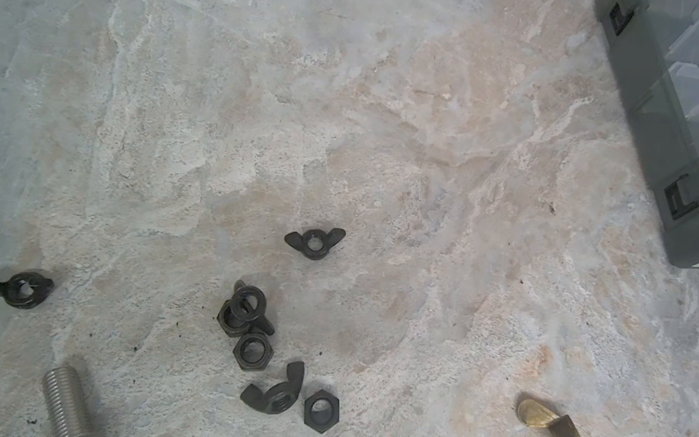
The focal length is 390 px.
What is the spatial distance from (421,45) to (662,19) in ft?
0.761

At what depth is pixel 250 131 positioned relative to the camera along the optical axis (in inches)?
12.23

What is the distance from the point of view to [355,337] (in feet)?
0.840

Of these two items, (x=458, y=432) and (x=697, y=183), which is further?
(x=697, y=183)

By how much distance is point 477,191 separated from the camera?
30.9 cm

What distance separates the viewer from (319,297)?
0.265 metres

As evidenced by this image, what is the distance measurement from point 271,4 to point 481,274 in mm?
280

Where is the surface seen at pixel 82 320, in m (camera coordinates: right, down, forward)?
(-0.157, 0.058, 0.248)

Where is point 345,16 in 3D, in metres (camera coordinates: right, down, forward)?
(-0.001, -0.167, 0.370)

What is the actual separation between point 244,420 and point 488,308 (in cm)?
17.4

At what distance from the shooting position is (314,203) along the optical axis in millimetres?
292

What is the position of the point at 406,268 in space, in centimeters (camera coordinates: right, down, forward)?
(4.2, 3.5, 27.8)

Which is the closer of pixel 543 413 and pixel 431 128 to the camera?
pixel 543 413

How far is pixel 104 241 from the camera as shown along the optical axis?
268 millimetres

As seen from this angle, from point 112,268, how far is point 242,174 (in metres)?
0.098

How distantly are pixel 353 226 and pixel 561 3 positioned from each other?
33.8 centimetres

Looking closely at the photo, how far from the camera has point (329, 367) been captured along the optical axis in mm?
247

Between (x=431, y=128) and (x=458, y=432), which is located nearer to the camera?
(x=458, y=432)

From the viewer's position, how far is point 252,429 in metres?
0.230

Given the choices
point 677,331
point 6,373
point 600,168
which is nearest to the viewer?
point 6,373

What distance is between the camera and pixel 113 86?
31.5 centimetres

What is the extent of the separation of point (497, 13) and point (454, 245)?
0.813 ft

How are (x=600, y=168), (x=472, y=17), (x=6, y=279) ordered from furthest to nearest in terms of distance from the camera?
1. (x=472, y=17)
2. (x=600, y=168)
3. (x=6, y=279)
